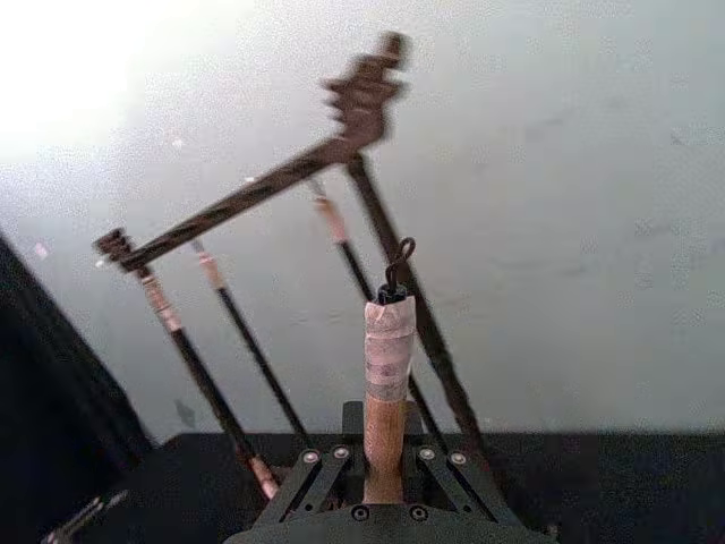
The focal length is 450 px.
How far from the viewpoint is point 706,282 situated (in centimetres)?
33.2

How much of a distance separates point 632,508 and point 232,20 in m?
0.554

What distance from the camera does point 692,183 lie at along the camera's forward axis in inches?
12.15

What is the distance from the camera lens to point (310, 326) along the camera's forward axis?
579 mm

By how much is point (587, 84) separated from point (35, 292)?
106.1 centimetres

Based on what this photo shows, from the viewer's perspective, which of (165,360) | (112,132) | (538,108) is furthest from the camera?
(165,360)

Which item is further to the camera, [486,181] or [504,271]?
[504,271]

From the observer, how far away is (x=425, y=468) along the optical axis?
0.129m

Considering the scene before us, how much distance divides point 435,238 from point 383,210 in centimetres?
20.0

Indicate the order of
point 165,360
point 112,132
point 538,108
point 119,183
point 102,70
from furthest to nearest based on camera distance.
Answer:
point 165,360
point 119,183
point 112,132
point 102,70
point 538,108

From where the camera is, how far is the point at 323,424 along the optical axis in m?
0.660

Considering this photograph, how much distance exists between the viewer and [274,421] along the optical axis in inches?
28.60

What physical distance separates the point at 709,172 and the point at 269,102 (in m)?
0.381

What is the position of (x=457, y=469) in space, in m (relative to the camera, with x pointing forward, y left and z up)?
(0.128, -0.028, -0.057)

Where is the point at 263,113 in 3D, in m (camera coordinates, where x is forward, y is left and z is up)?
(0.465, 0.101, 0.166)

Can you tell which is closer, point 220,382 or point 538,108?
point 538,108

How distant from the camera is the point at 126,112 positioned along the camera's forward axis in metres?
0.573

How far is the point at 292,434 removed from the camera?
713mm

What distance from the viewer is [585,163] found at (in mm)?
336

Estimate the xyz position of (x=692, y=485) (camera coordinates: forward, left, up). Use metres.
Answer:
(0.340, -0.256, -0.164)

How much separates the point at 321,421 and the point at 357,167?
1.680 ft

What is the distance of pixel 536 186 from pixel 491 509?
30.2 centimetres

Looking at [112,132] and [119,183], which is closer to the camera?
[112,132]
